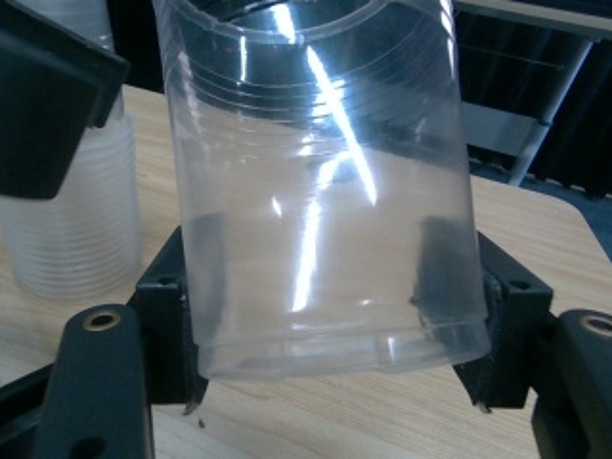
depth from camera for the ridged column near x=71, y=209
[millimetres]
193 mm from the camera.
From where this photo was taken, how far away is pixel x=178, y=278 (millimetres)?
It's roughly 72 mm from the lens.
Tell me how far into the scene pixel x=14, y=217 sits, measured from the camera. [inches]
It's roughly 7.5 in from the lens.
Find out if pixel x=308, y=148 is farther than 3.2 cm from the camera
Yes.
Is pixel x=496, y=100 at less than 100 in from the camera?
Yes.
